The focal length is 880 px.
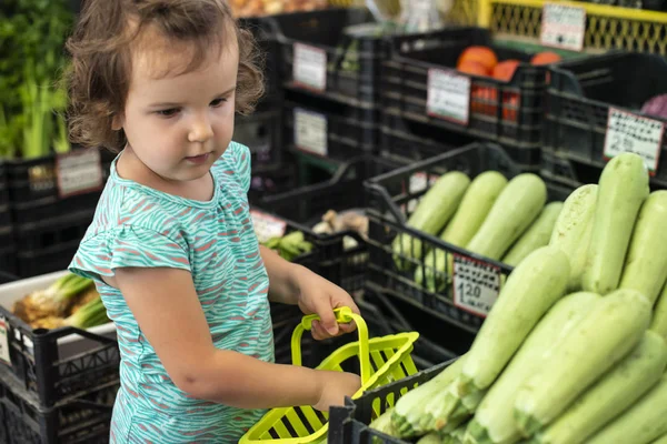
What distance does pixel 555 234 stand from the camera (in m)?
1.47

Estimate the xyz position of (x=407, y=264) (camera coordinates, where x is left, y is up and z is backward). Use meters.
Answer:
(-0.19, -0.11, -2.24)

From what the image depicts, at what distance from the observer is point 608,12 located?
9.18ft

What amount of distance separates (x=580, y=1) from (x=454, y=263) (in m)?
1.31

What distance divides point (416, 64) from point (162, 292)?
1.69 meters

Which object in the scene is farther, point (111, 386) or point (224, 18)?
point (111, 386)

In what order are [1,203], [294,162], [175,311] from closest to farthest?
[175,311] → [1,203] → [294,162]

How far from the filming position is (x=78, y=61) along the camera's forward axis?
55.7 inches

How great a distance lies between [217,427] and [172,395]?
12 cm

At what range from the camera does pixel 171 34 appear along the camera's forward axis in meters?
1.28

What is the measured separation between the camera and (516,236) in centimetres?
226

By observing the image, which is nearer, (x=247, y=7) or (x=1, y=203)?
(x=1, y=203)

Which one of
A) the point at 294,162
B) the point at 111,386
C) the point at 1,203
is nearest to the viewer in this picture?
the point at 111,386

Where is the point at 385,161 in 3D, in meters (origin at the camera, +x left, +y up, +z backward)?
(-0.18, 0.21, -3.04)

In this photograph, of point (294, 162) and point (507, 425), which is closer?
point (507, 425)

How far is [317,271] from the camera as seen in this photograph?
2307 millimetres

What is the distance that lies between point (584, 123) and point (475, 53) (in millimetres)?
691

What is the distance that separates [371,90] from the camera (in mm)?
3105

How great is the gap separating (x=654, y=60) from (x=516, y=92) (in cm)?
47

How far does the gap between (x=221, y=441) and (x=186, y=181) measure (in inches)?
18.9

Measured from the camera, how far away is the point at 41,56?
11.8ft

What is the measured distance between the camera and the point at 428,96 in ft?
9.14

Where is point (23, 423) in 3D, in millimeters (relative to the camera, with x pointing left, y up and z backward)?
(737, -480, -2084)
